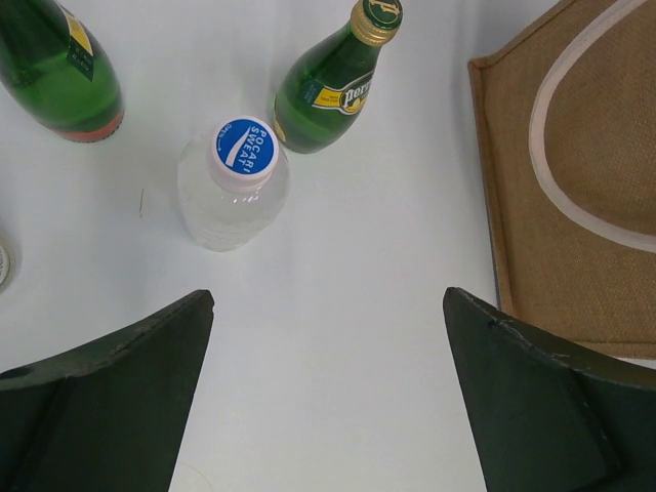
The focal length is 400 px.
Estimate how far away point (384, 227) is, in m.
0.418
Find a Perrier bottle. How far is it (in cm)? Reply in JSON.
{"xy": [328, 87], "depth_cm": 28.0}
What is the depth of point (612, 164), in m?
0.312
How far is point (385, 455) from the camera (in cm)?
40.2
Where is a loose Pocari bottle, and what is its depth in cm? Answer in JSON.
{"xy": [234, 186], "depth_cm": 18.2}
